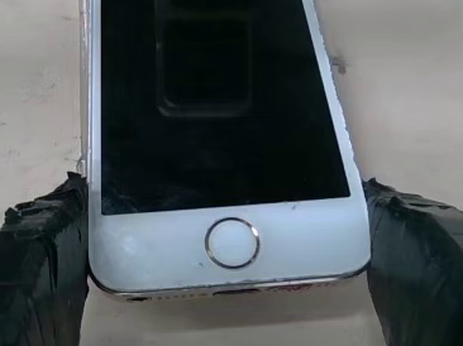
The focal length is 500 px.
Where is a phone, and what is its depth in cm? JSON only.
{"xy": [225, 186], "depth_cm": 10.0}
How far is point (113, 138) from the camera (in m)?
0.107
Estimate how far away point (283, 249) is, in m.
0.096
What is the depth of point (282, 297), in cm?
10.2
